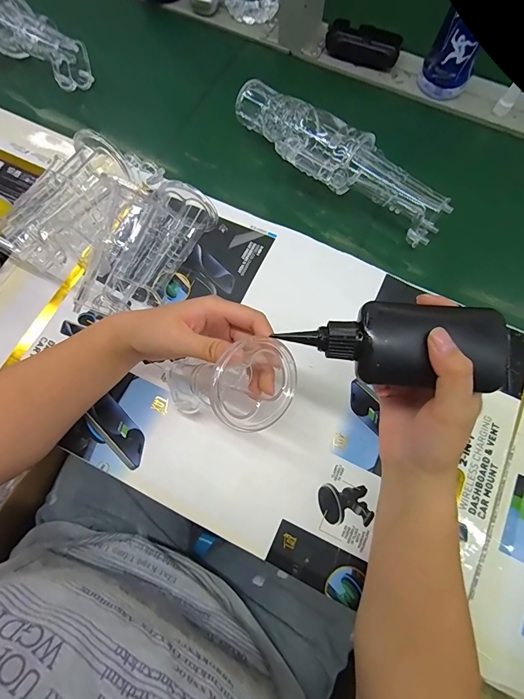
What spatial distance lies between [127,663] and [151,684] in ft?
0.07

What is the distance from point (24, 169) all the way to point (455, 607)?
26.38 inches

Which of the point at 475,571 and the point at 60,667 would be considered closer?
the point at 60,667

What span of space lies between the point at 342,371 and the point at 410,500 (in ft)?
0.52

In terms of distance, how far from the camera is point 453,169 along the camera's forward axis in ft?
1.91

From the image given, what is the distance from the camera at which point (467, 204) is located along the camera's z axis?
0.60 metres

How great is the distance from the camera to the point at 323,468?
35.1cm

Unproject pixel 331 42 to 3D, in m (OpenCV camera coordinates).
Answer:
(0.103, -0.457, 0.529)

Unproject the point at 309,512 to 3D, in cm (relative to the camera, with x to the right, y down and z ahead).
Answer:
(4.6, 15.9, 33.8)

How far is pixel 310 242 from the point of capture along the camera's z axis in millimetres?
424

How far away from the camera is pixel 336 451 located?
0.36m

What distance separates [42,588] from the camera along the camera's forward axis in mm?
250

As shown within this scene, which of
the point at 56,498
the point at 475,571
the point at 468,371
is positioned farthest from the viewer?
the point at 56,498

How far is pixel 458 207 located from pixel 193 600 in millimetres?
703

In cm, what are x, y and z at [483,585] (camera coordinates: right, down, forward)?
(20.5, 21.9, 32.2)

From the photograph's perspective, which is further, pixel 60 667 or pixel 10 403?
pixel 10 403

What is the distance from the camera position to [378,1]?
0.74 meters

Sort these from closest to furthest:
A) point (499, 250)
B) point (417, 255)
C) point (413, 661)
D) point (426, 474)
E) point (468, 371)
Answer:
point (468, 371)
point (426, 474)
point (413, 661)
point (499, 250)
point (417, 255)

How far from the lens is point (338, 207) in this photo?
1.615 feet

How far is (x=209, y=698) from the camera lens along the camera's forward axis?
0.23m

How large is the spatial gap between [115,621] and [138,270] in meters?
0.30

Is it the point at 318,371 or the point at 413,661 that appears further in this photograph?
the point at 318,371

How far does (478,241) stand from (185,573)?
68.3cm
